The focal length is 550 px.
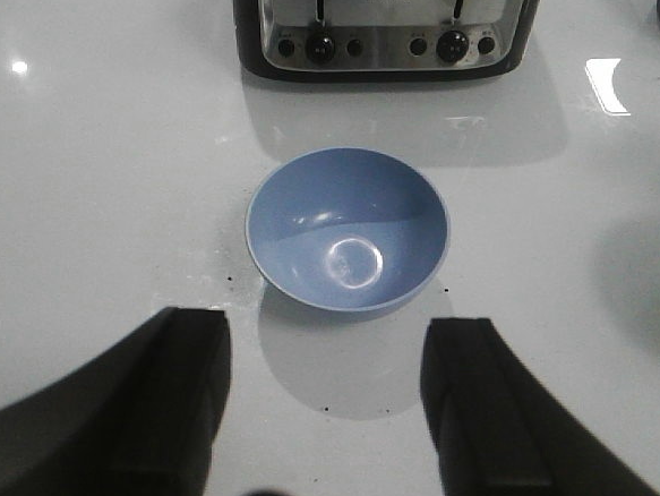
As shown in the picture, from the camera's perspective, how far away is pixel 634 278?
1.330 ft

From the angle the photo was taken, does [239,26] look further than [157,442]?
Yes

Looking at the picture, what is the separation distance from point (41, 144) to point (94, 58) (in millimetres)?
119

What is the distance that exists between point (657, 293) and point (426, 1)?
0.937 feet

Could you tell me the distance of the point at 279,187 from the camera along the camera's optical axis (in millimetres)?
402

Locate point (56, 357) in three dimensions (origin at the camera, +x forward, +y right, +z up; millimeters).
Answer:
(374, -181, -72)

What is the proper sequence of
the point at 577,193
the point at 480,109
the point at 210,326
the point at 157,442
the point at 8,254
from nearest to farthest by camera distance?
the point at 157,442 < the point at 210,326 < the point at 8,254 < the point at 577,193 < the point at 480,109

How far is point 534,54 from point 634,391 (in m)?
0.342

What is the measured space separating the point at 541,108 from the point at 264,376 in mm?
348

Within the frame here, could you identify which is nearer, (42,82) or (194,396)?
(194,396)

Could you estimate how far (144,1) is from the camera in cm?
60.1

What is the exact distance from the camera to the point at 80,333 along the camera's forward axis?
1.256 feet

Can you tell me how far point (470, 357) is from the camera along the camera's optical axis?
0.100 meters

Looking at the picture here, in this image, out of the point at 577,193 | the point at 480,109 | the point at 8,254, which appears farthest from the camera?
the point at 480,109

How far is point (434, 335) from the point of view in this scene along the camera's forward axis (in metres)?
0.107

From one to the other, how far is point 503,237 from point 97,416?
0.388 metres

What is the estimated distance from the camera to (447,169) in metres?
0.467

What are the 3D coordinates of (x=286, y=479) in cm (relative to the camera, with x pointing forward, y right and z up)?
(33.2, -2.5, -13.4)

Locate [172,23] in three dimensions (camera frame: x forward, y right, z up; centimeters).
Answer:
(58.0, -16.6, 23.7)

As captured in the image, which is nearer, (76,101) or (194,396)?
(194,396)

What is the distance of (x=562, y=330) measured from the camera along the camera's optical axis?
15.09 inches

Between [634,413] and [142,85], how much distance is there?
1.577 feet

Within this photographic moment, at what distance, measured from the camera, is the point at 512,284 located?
1.324ft
